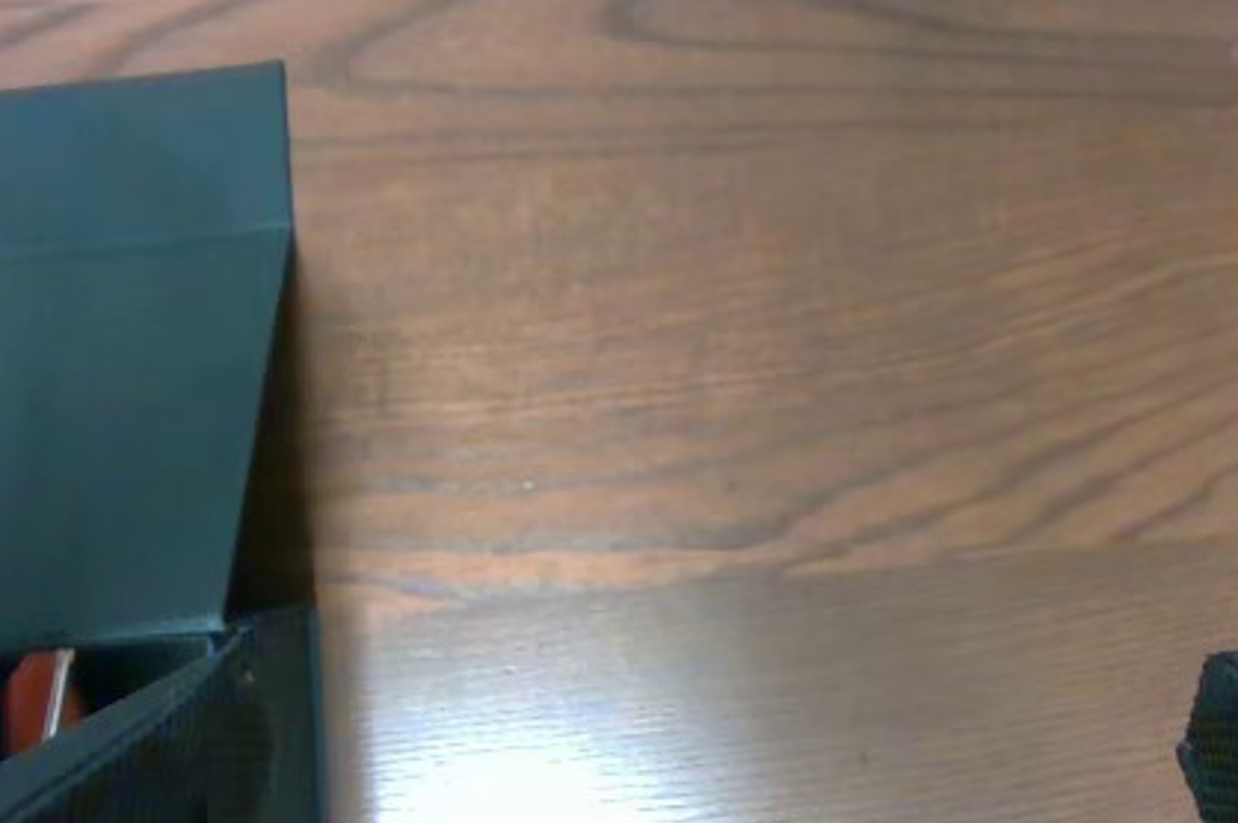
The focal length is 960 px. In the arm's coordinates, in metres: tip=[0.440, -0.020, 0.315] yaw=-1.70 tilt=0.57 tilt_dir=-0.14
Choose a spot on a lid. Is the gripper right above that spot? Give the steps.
Lid: at (22, 404)
Where the gripper would land: (718, 566)
Offset right in the image ≈ -0.284 m
Offset up in the image ≈ 0.063 m
Image right, in the arm's axes = (cos(yaw), sin(yaw)) = (cos(-1.70), sin(-1.70)) = (-0.129, -0.992)
Image up, in the arm's axes = (-sin(yaw), cos(yaw)) = (0.992, -0.129)
Move = offset right × image right + offset up × image up = -0.284 × (-0.129, -0.992) + 0.063 × (0.992, -0.129) = (0.099, 0.274) m
Target = tip + move = (0.440, -0.020) + (0.099, 0.274) = (0.539, 0.254) m
Distance to move = √(0.099² + 0.274²) = 0.291 m
Lined up (within 0.02 m)? 0.291 ≥ 0.02, so no
